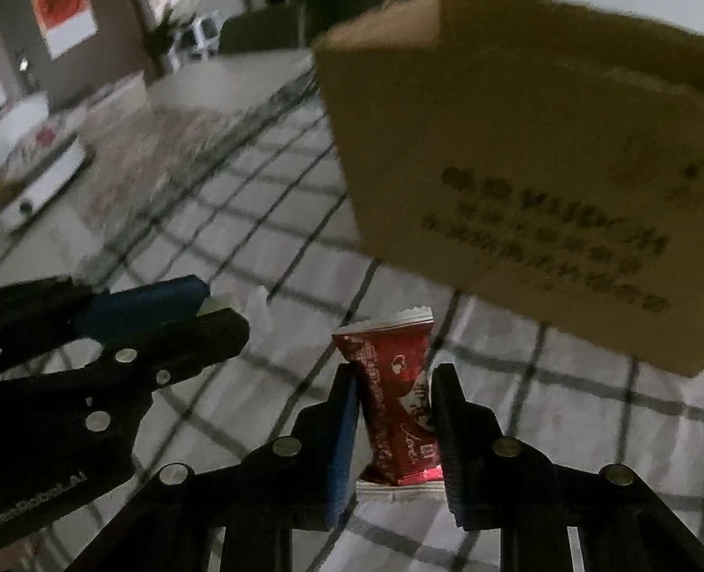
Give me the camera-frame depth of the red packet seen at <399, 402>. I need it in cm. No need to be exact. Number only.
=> 11
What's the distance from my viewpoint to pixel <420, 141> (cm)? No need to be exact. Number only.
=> 16
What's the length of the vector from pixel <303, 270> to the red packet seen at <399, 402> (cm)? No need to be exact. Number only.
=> 17
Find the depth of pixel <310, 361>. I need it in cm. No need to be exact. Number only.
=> 22
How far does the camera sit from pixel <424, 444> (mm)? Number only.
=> 111
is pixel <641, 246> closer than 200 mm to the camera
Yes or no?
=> yes
